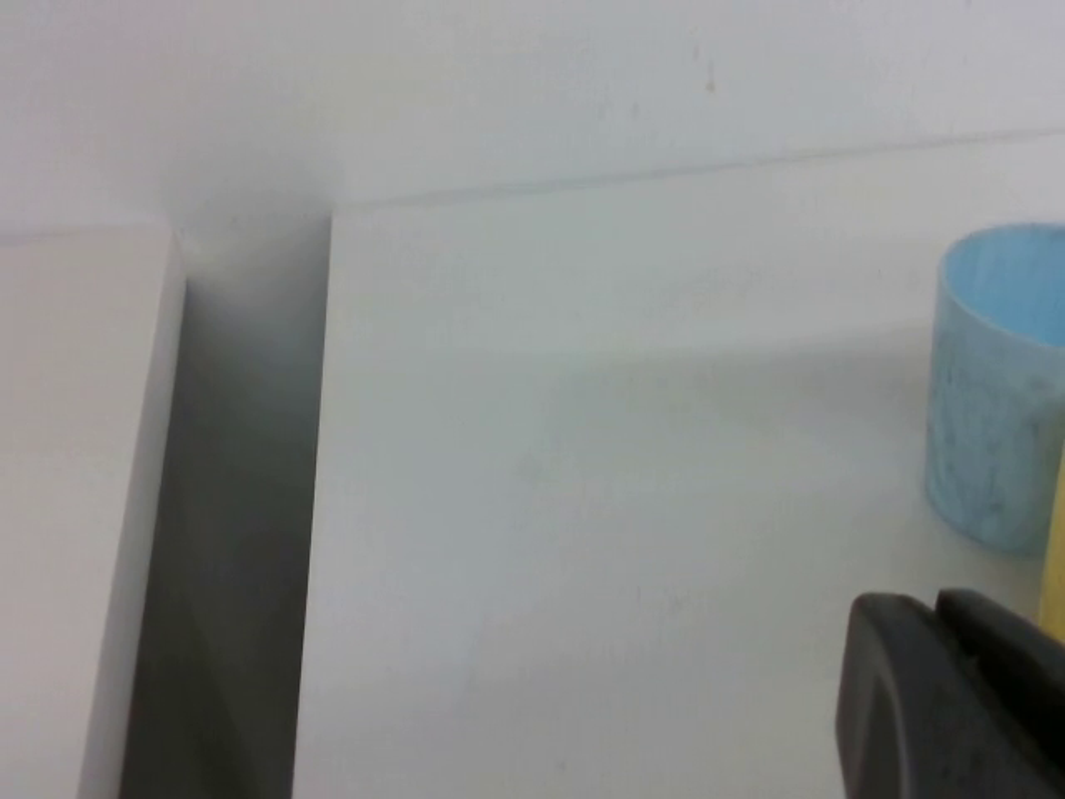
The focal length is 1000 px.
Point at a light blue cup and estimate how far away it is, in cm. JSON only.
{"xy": [1007, 385], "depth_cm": 30.0}
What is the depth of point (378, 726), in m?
0.303
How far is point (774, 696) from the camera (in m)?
0.303
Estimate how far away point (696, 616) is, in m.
0.330
